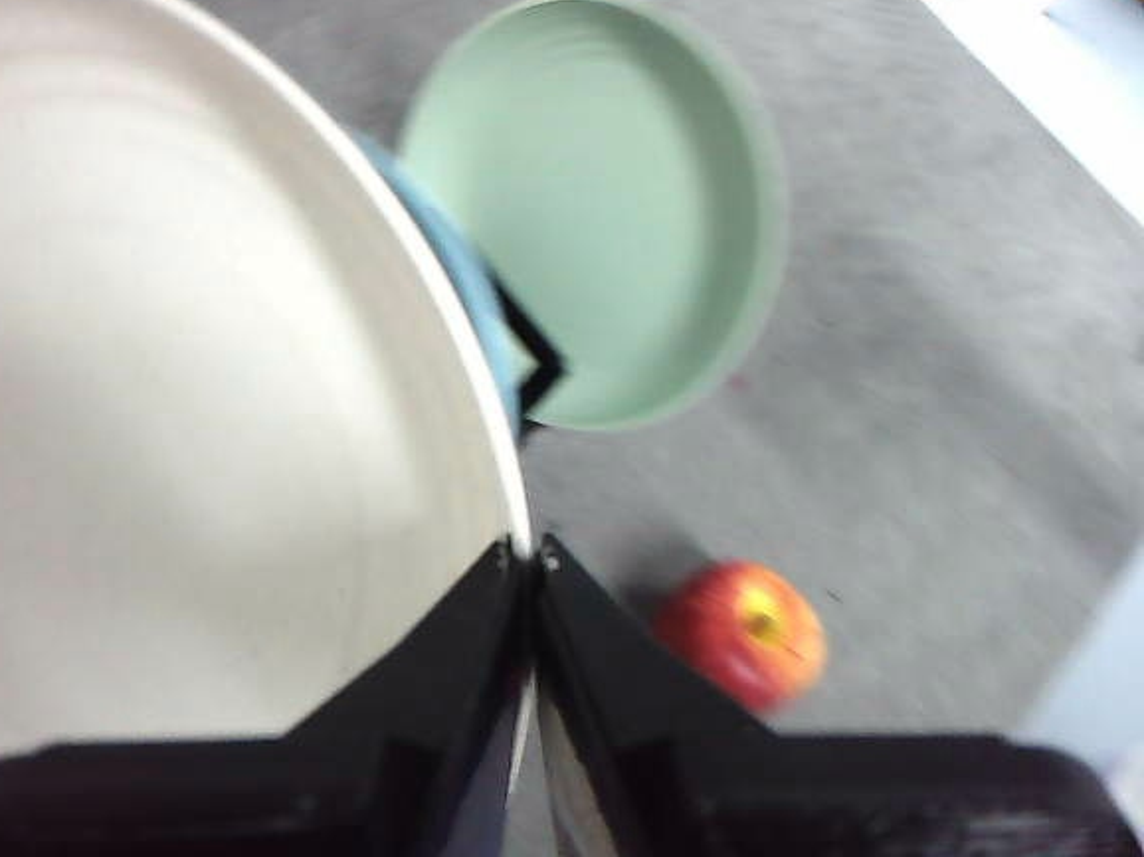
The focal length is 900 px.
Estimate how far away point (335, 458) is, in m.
0.16
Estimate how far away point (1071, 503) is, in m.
0.59
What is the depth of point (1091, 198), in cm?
75.9
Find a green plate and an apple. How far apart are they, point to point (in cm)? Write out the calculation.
Green plate: pixel (592, 143), depth ≈ 42.2 cm
Apple: pixel (737, 620), depth ≈ 39.4 cm
Offset across the image ≈ 22.5 cm
Depth offset = 42.2 − 39.4 = 2.8 cm
Straight-line distance = √(offset across the image² + depth offset²) = √(22.5² + 2.8²) = 22.7 cm
